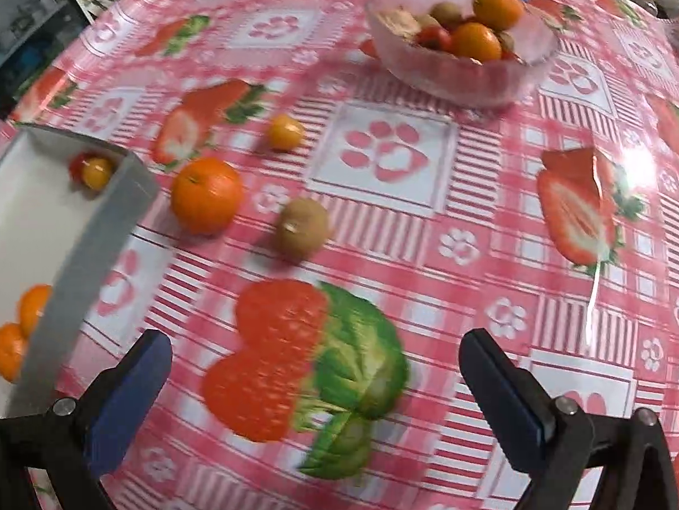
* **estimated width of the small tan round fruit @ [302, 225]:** 0.9 inches
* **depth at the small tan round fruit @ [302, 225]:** 5.8 inches
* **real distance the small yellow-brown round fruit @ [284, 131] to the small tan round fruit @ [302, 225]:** 2.6 inches
